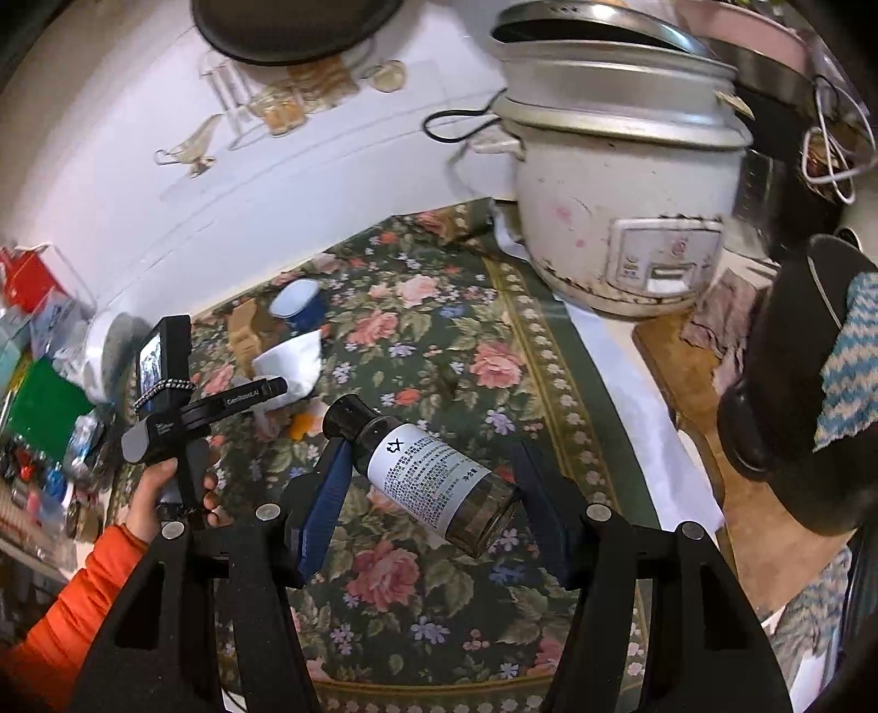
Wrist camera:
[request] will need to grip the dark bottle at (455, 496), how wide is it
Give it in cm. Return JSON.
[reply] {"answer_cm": 2.5}
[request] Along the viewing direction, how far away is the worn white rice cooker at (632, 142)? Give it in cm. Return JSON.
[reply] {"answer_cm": 15.4}
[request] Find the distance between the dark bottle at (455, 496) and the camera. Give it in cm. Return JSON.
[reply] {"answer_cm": 9.2}
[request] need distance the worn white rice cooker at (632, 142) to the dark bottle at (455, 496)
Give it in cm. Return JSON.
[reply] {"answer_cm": 22.7}
